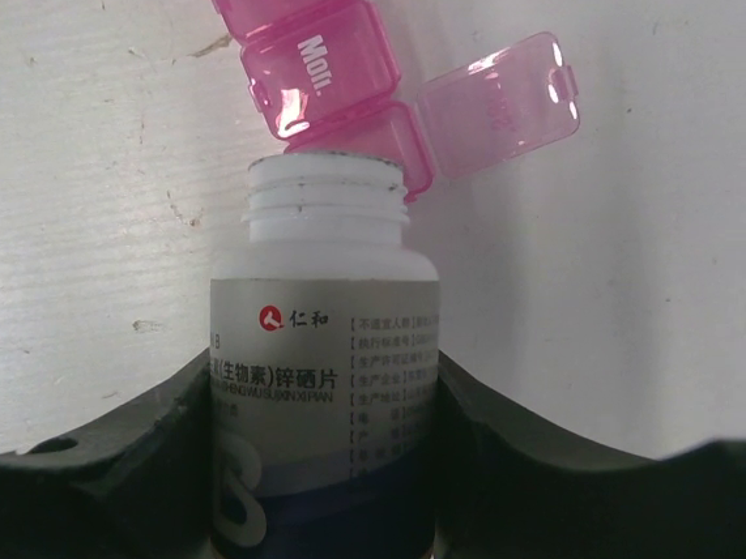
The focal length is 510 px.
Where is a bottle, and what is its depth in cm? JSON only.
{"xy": [325, 308], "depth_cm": 9.0}
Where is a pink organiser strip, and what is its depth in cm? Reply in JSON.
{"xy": [318, 58], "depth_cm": 13.8}
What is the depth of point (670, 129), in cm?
16.1
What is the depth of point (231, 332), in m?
0.096
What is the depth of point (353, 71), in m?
0.139
